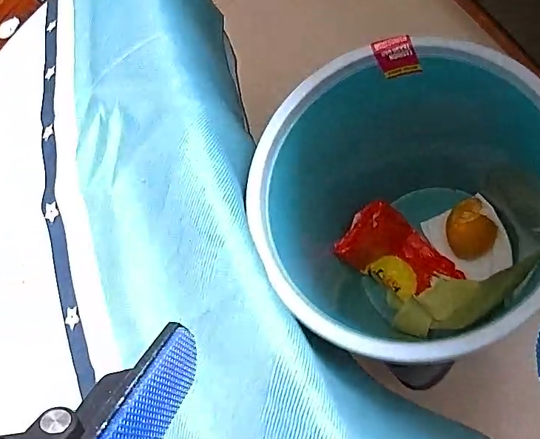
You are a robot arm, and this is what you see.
### Compared to the spot at pixel (83,158), how much farther from the lens is the spot at pixel (375,307) (inches)? Round it. Don't use digits.
six inches

### which is deeper the spot at pixel (214,316) or the spot at pixel (381,46)
the spot at pixel (381,46)

### How far back from the lens is the spot at pixel (140,93) (inches)? Round it. Don't use digits.
thirteen inches

### From the camera's point of view, is the spot at pixel (29,31) more than 30 inches away? Reply YES or NO.
NO

